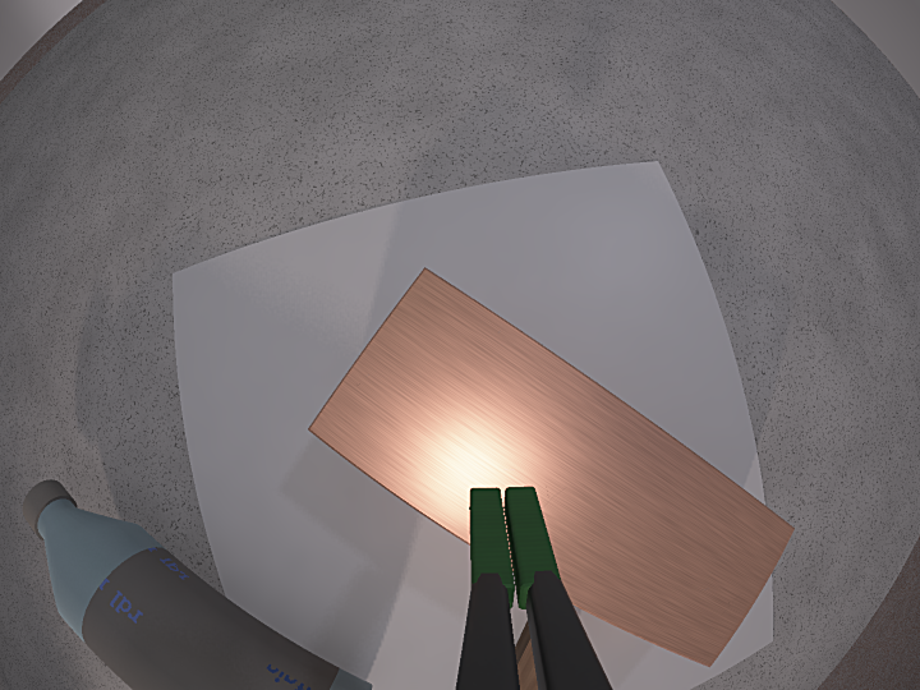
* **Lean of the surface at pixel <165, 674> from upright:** 69°
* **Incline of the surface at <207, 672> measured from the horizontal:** 42°
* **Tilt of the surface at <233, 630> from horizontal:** 82°
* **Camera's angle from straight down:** 11°
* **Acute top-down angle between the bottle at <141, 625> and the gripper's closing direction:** 27°
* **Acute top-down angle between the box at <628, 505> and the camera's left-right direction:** 35°
